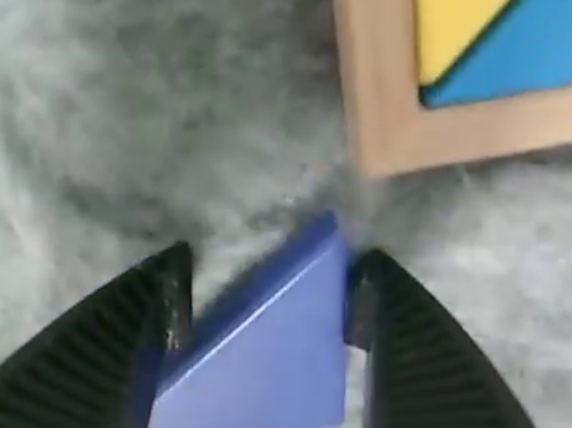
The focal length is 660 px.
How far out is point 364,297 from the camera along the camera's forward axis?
0.11 m

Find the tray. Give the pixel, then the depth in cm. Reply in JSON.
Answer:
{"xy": [360, 2], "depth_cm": 8.8}

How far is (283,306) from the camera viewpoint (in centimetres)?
11.8

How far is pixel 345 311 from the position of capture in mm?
120

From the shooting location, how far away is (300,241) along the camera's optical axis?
11.8cm

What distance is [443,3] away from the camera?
8.8 centimetres

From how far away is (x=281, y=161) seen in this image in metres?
0.11

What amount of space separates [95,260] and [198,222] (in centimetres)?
2.0

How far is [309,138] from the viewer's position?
10.9cm

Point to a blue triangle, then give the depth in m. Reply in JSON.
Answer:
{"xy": [266, 361], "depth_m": 0.124}

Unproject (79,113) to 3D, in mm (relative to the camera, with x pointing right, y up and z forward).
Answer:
(-33, 16, 103)

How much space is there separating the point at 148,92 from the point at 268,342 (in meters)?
0.05

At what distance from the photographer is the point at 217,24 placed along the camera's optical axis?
0.316 feet

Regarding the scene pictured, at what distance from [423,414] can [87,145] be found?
64 mm

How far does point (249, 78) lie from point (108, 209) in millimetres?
34

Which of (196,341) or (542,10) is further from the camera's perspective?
(196,341)

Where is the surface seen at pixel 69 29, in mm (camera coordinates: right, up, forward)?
(-32, 27, 95)

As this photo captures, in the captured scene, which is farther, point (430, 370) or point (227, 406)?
point (227, 406)

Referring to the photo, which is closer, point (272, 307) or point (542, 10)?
point (542, 10)
